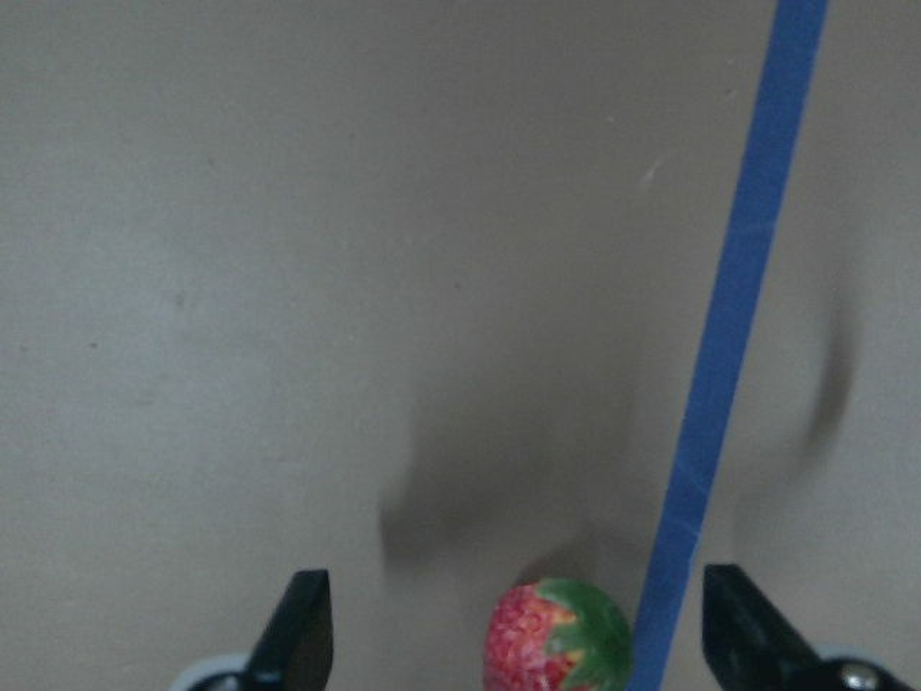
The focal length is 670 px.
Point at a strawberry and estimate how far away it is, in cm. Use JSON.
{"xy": [557, 637], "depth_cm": 14.4}
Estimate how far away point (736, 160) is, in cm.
13.8
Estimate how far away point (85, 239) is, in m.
0.148
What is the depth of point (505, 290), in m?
0.147
